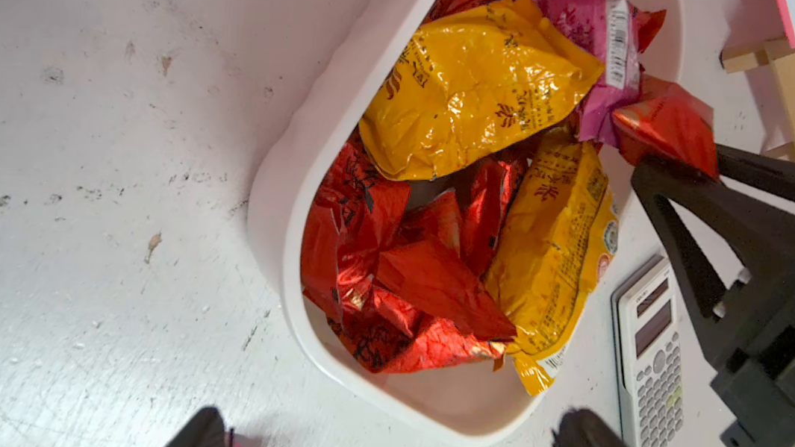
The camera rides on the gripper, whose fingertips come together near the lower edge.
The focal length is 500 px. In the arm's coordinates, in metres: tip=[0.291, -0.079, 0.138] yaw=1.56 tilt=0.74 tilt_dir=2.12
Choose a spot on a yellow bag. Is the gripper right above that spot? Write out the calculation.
Yellow bag: pixel (490, 76)
Spot straight below the gripper: (193, 267)
Offset right in the picture ≈ 0.096 m
Offset up in the picture ≈ 0.068 m
Picture right, in the arm's axes = (cos(yaw), sin(yaw)) = (cos(1.56), sin(1.56)) = (0.011, 1.000)
Picture up, in the arm's axes = (-sin(yaw), cos(yaw)) = (-1.000, 0.011)
Move = offset right * picture right + offset up * picture up = 0.096 * (0.011, 1.000) + 0.068 * (-1.000, 0.011) = (-0.067, 0.097) m
Goal = tip + move = (0.291, -0.079) + (-0.067, 0.097) = (0.224, 0.018) m
Distance to move = sqrt((-0.067)^2 + 0.097^2) = 0.118 m
Lined up (within 0.02 m)? 0.118 >= 0.02, so no
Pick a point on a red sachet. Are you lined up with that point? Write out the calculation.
Red sachet: pixel (665, 126)
Spot straight below the gripper: (193, 267)
Offset right in the picture ≈ 0.169 m
Offset up in the picture ≈ 0.048 m
Picture right, in the arm's axes = (cos(yaw), sin(yaw)) = (cos(1.56), sin(1.56)) = (0.011, 1.000)
Picture up, in the arm's axes = (-sin(yaw), cos(yaw)) = (-1.000, 0.011)
Move = offset right * picture right + offset up * picture up = 0.169 * (0.011, 1.000) + 0.048 * (-1.000, 0.011) = (-0.046, 0.170) m
Goal = tip + move = (0.291, -0.079) + (-0.046, 0.170) = (0.245, 0.091) m
Distance to move = sqrt((-0.046)^2 + 0.170^2) = 0.176 m
Lined up (within 0.02 m)? 0.176 >= 0.02, so no
